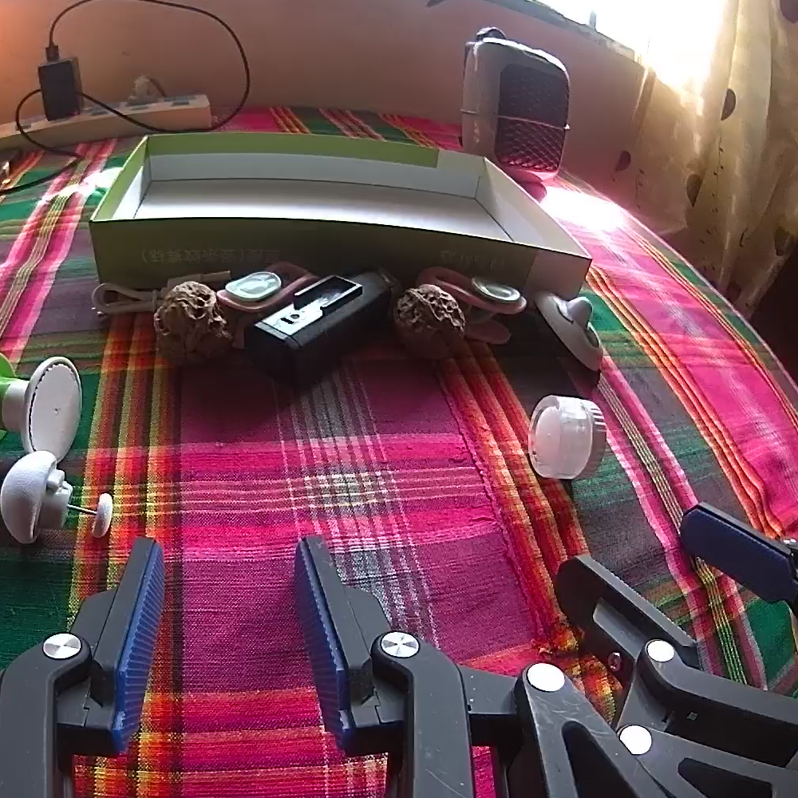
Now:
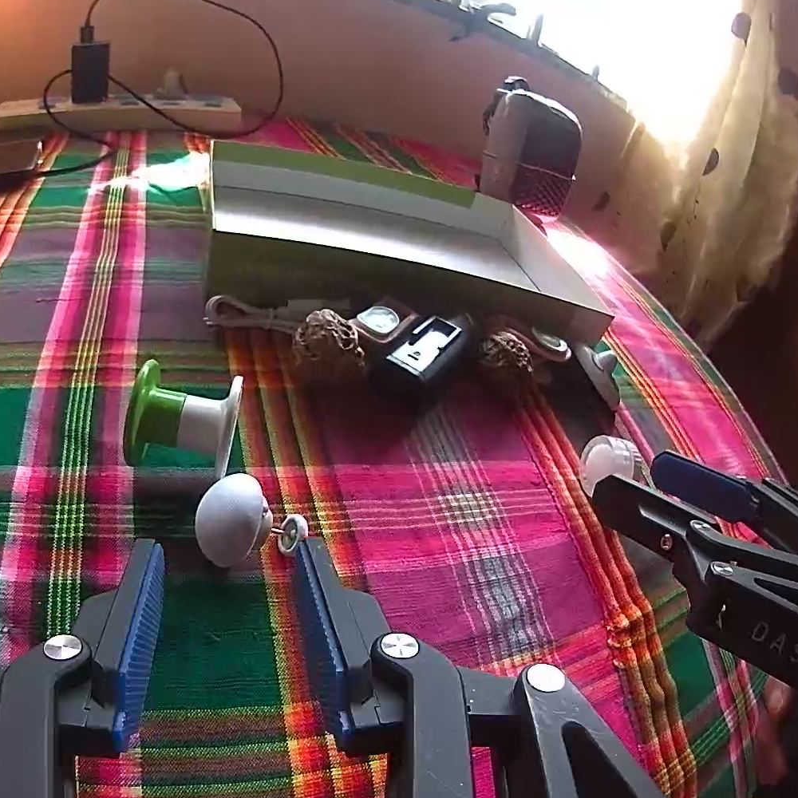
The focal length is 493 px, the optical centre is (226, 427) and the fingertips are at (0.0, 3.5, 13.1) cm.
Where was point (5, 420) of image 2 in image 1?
out of view
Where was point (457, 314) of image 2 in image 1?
[368, 270]
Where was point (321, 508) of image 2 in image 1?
[152, 490]
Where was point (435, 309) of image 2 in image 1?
[341, 268]
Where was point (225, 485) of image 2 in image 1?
[18, 466]
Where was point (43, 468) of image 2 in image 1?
out of view
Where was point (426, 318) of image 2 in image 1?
[321, 278]
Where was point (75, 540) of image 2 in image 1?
out of view
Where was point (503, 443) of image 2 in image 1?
[421, 413]
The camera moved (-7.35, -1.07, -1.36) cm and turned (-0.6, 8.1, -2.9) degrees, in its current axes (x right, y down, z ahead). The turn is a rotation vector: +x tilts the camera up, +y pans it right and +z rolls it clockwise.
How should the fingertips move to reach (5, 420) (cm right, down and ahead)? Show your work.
Match in image 1: out of view, so can't triangulate
Depth by eye ≈ 16.2 cm
Right of the camera ≈ -7.8 cm
Down from the camera ≈ -0.3 cm
From the fingertips = (right, down, depth) − fingertips = (-7.8, -0.3, 16.2) − (0.0, 3.5, 13.1) = (-7.8, -3.8, 3.1) cm
Would closing now pinch that exact spot? no
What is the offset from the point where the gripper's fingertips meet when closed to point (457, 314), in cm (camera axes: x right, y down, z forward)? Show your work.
Match in image 1: (368, 270)
Lens distortion: too large to triangulate
Depth by eye ≈ 20.7 cm
Right of the camera ≈ 10.7 cm
Down from the camera ≈ -5.3 cm
From the fingertips = (right, down, depth) − fingertips = (10.7, -5.3, 20.7) − (0.0, 3.5, 13.1) = (10.7, -8.8, 7.6) cm
Would closing now pinch that exact spot? no
